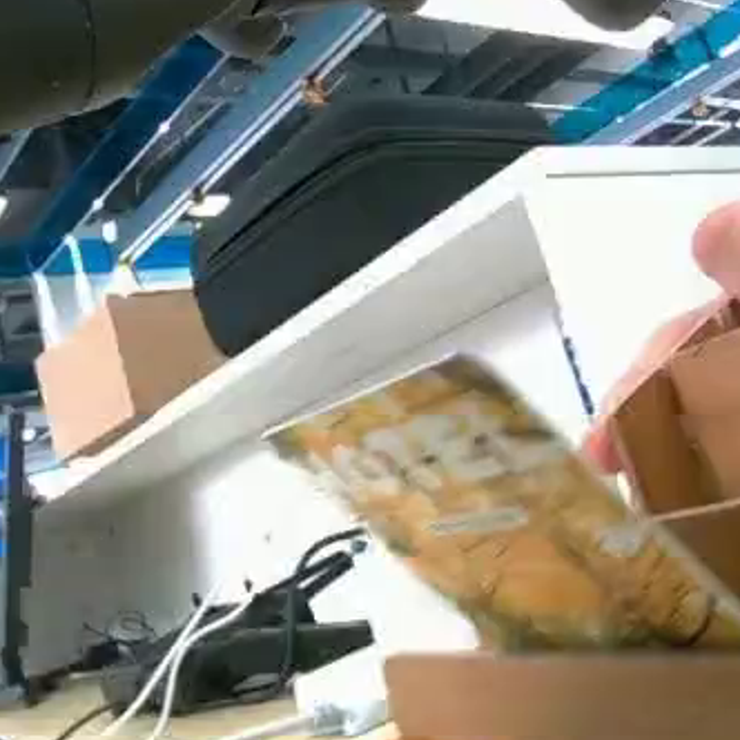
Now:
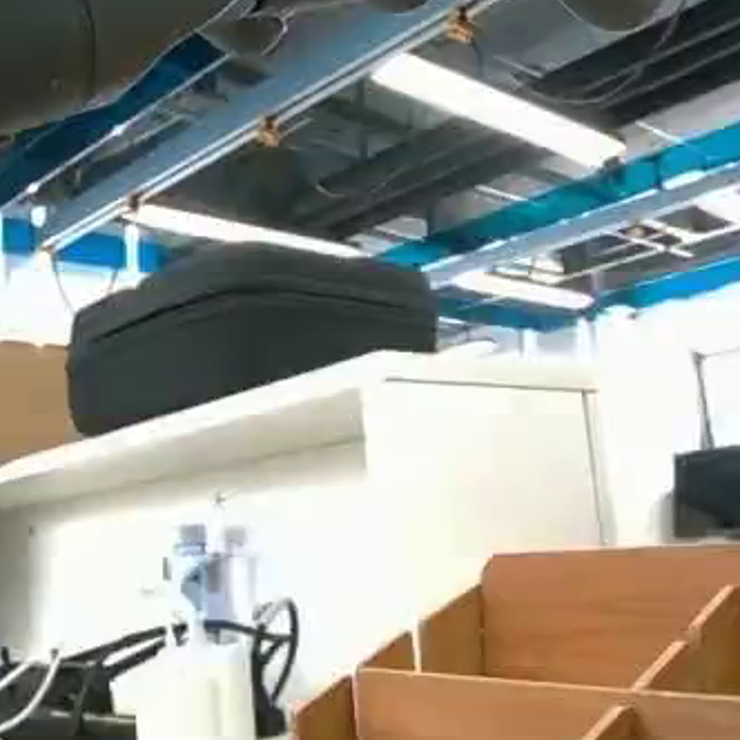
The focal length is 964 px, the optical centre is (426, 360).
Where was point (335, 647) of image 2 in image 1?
hidden
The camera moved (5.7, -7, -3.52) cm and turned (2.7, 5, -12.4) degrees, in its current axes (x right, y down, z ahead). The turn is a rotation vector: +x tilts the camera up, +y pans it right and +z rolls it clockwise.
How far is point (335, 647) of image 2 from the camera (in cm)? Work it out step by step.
Same point in image 1: hidden, so can't triangulate
Estimated depth: about 74.3 cm
